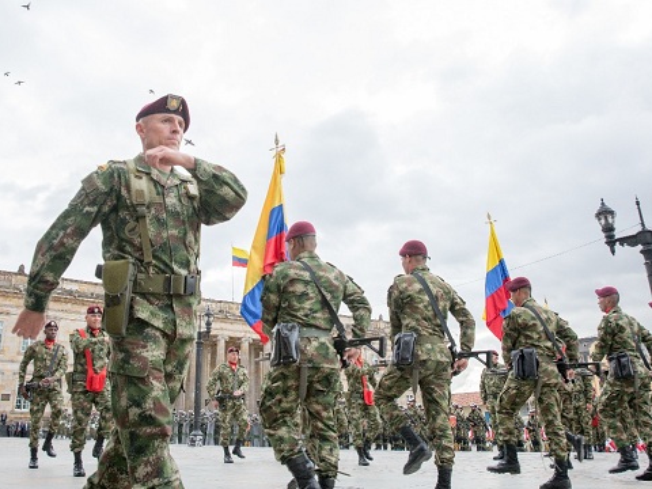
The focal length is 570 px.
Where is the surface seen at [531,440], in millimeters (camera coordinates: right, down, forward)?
(7898, 7535, 21977)

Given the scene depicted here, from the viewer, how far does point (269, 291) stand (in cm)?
551

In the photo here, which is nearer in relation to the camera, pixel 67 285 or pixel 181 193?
pixel 181 193

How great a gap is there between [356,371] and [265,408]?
7.96m

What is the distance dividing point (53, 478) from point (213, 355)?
4479cm

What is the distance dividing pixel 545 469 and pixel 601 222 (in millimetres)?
6138

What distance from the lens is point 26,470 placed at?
7528 mm

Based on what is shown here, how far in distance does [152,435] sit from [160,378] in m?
0.27

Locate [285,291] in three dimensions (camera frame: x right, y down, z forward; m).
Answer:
(-0.38, 0.45, 5.44)

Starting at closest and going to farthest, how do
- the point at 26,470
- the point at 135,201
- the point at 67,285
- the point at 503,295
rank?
the point at 135,201, the point at 26,470, the point at 503,295, the point at 67,285

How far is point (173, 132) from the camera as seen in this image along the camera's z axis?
340cm

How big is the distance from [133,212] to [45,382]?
25.5ft

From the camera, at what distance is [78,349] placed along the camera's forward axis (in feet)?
28.0

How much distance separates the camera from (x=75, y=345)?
28.0 ft

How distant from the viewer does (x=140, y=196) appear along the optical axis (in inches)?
119

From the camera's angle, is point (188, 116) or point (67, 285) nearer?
point (188, 116)

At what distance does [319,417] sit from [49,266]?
2882mm

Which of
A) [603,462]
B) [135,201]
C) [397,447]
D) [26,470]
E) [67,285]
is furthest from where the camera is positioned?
[67,285]

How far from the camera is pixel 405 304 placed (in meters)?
6.31

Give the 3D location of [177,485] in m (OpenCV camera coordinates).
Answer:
(-0.66, 1.08, 2.55)

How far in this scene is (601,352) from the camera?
796 cm

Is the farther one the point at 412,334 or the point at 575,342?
the point at 575,342

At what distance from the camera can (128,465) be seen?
259cm
